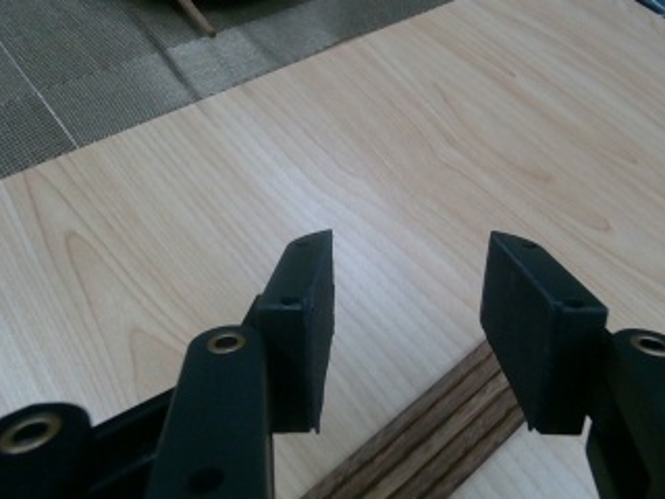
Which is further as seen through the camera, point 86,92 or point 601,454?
point 86,92

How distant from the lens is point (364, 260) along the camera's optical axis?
216 millimetres

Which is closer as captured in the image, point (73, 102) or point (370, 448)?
point (370, 448)

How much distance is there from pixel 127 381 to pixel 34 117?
0.157 m

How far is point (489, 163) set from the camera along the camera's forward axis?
0.257m

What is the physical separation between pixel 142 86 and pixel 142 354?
0.161 meters

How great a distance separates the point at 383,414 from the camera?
0.178m

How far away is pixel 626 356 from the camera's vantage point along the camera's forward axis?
0.064 meters

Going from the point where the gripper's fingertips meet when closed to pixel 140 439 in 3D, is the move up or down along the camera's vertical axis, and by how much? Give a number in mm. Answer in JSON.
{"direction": "down", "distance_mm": 19}

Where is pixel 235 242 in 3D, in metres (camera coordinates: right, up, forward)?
(-0.045, 0.003, 0.215)

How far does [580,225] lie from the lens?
0.781ft

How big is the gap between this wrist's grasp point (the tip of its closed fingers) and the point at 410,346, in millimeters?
91

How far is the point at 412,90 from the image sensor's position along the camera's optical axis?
0.285 meters

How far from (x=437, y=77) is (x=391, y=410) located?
8.55 inches

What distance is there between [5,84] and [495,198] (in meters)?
0.274

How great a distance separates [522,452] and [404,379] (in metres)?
0.055

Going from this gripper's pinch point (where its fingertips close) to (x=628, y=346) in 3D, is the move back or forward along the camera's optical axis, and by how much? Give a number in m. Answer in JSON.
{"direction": "back", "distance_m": 0.045}

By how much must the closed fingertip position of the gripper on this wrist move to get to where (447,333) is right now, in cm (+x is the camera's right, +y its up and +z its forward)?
(3.5, -2.9, 8.7)

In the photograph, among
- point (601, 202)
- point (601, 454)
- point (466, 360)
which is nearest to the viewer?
point (601, 454)

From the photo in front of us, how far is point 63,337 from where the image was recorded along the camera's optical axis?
0.608 ft

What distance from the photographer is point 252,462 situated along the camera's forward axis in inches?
2.01

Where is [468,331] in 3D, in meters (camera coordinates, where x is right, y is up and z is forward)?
(0.062, -0.037, 0.200)

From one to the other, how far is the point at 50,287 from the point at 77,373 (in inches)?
1.62

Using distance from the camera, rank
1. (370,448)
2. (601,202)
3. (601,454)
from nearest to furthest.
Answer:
1. (601,454)
2. (370,448)
3. (601,202)

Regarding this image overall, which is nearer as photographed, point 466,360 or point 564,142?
point 466,360

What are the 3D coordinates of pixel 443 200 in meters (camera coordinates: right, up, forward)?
(0.060, 0.026, 0.239)

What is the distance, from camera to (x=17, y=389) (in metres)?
0.174
